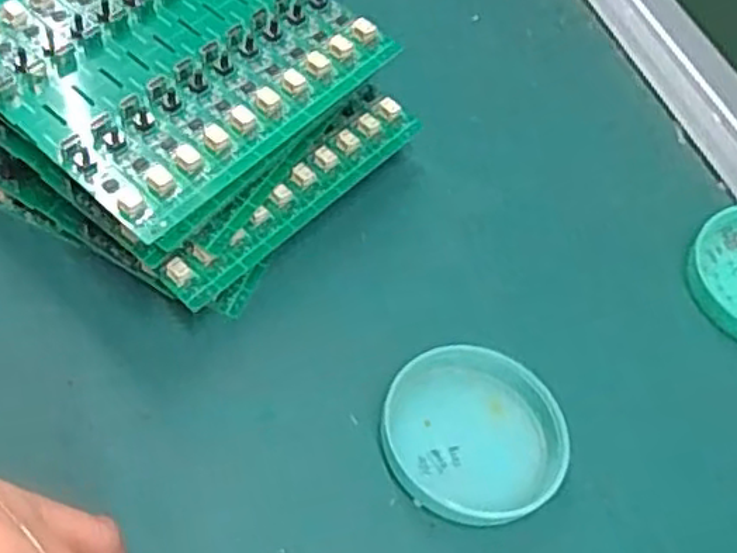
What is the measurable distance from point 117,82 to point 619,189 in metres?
0.234

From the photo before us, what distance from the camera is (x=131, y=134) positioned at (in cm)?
30.0

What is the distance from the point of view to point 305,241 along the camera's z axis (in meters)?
0.367

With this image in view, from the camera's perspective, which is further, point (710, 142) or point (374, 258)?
point (710, 142)

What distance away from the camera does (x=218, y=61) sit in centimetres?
32.3

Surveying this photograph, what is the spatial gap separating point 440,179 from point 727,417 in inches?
5.85

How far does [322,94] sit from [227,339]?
4.08 inches

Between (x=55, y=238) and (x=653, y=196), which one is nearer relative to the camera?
(x=55, y=238)

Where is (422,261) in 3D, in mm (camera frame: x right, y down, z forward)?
(22, -7, 376)

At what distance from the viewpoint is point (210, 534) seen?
0.957 ft

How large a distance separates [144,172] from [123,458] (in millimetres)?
105

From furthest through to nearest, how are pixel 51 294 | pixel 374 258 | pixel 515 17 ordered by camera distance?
1. pixel 515 17
2. pixel 374 258
3. pixel 51 294

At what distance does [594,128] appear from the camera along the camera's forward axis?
43.2cm

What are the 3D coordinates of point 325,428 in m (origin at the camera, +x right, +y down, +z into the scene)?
(-0.017, 0.057, 0.319)

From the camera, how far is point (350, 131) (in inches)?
14.61

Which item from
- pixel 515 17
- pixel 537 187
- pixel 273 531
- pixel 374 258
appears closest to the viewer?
pixel 273 531

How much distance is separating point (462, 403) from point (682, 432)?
0.085 meters

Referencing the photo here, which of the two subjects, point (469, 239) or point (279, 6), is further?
point (469, 239)

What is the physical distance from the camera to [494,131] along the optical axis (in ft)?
1.378

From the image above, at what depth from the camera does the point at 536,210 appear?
1.314ft

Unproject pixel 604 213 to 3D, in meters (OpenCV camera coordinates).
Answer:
(0.103, -0.029, 0.405)

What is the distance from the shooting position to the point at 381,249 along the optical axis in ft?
1.229

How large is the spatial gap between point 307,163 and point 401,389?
10.1cm
